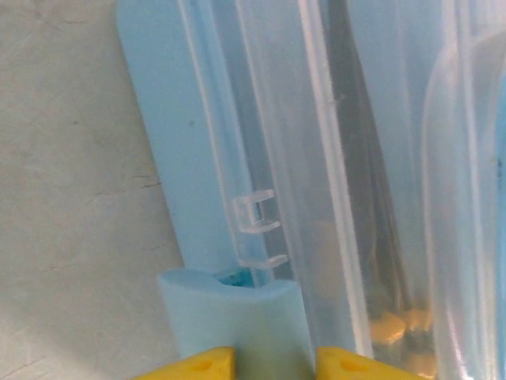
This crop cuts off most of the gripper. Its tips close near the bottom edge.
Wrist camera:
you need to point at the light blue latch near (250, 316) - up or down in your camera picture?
That's a move up.

